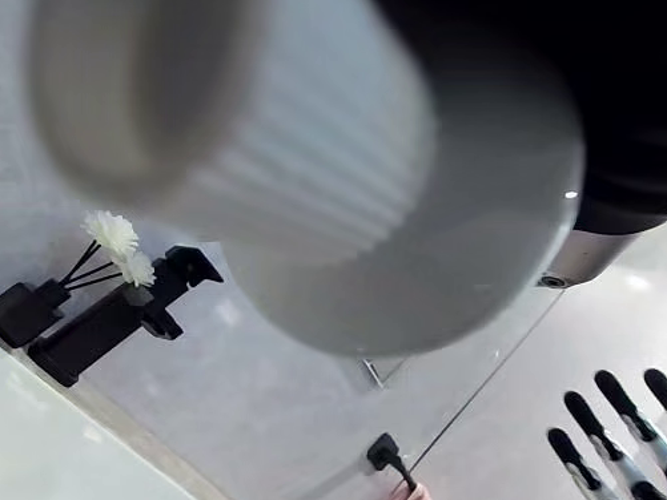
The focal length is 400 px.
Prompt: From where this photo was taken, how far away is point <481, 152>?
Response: Roughly 6.3 cm.

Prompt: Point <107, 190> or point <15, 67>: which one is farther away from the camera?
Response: Point <15, 67> lies farther out.

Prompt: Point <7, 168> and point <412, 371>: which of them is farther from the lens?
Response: My answer is point <412, 371>.

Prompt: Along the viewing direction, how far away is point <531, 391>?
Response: Roughly 87.0 cm from the viewpoint.

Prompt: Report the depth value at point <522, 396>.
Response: I'd say 85.4 cm.

